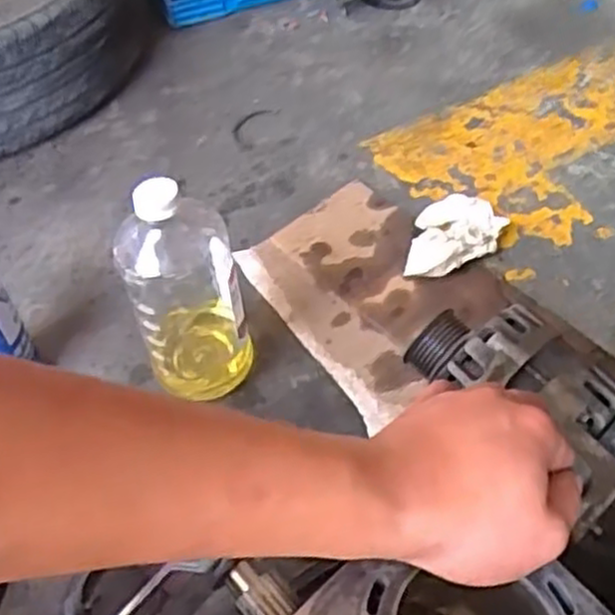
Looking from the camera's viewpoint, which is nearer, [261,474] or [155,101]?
[261,474]

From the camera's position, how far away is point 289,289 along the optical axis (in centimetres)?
95.6

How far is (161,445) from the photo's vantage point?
0.27 meters

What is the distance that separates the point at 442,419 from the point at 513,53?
1027 mm

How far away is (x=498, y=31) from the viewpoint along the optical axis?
1.26 metres

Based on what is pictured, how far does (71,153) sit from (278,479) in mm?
959

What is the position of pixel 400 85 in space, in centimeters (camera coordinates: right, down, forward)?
(14.7, -35.2, 117.2)

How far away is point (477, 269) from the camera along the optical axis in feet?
3.07

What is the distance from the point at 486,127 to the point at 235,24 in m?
0.51

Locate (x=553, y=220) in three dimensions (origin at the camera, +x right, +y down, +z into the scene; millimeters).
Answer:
(328, -116, 999)

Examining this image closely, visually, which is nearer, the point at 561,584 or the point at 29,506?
the point at 29,506

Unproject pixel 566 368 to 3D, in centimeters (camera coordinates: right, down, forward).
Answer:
(16.9, 3.9, 49.8)

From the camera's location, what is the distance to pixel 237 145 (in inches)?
44.70

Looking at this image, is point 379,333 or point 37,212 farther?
point 37,212

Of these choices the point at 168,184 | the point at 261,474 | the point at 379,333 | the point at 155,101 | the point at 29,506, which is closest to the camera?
the point at 29,506

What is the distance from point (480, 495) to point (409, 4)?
1.18 meters

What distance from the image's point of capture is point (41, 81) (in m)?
1.06

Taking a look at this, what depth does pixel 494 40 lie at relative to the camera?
1.24 metres

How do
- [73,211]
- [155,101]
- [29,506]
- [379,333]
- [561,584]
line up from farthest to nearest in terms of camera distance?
[155,101] > [73,211] > [379,333] > [561,584] > [29,506]

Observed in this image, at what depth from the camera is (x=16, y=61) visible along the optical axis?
3.330 ft

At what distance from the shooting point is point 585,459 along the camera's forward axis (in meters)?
0.46

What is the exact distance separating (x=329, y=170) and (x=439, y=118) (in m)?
0.20

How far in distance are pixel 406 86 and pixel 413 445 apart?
928 millimetres
